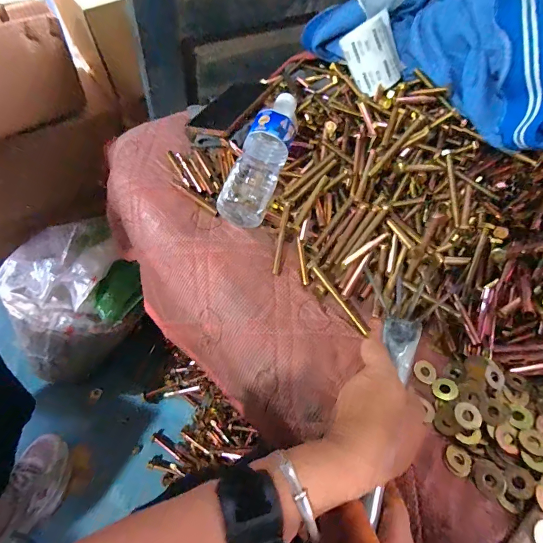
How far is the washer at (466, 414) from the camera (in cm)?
34.9
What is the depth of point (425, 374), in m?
0.380
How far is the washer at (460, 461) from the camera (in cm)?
33.2
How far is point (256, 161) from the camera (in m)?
0.463
